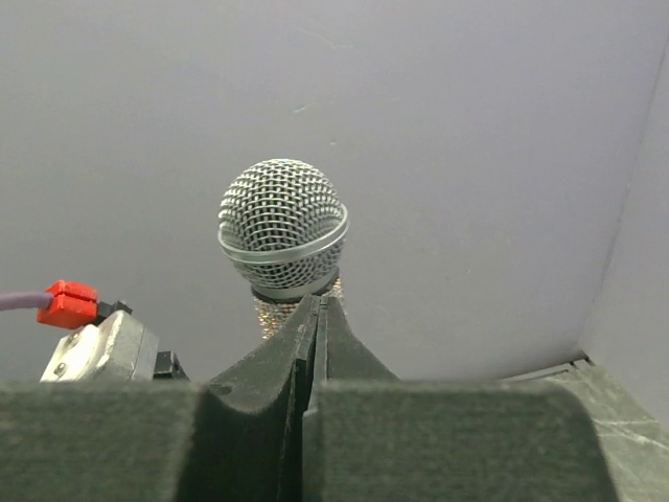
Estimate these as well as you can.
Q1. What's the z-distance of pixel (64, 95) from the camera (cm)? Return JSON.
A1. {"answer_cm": 42.2}

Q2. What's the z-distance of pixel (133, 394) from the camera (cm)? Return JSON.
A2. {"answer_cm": 3.4}

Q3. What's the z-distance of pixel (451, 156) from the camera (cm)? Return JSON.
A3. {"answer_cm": 54.6}

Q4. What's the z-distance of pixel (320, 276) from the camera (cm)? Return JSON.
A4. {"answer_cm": 17.0}

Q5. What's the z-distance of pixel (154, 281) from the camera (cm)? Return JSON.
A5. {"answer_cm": 53.4}

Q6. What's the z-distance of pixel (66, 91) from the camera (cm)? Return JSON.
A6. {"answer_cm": 42.1}

